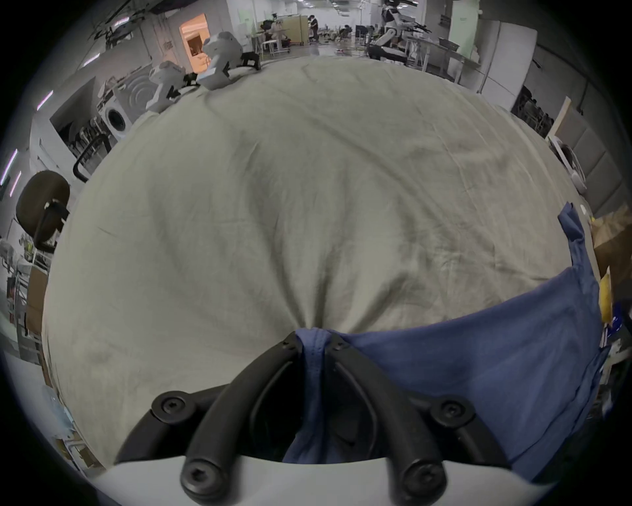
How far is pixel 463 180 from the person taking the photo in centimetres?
13.1

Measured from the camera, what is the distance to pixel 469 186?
5.05 inches

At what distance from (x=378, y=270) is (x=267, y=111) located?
231mm

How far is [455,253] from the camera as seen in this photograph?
0.103 meters

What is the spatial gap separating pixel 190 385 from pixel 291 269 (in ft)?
0.319

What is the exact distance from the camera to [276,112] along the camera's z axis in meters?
0.185

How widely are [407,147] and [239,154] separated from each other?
16.0 cm

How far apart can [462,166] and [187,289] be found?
26.2 centimetres

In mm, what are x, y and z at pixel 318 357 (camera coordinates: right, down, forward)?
(1, 53, 87)

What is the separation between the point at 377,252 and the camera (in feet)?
0.346

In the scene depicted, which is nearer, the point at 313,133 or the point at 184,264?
the point at 184,264

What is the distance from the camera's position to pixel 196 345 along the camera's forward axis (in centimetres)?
8.7

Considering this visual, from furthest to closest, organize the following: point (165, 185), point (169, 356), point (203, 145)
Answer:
1. point (203, 145)
2. point (165, 185)
3. point (169, 356)

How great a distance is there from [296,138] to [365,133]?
0.223ft

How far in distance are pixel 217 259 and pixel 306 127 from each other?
152mm

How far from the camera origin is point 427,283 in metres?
0.097

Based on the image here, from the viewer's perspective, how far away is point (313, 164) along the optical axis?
13.7 cm

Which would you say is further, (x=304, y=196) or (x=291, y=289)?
(x=304, y=196)

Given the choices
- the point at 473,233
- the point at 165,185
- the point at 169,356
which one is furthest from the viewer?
the point at 165,185

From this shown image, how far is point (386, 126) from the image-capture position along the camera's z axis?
16.4 centimetres

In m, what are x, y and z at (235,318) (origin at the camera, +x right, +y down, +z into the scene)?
(-0.045, 0.036, 0.093)

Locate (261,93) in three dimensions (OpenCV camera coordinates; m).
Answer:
(-0.090, -0.265, 0.226)

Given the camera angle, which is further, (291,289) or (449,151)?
(449,151)
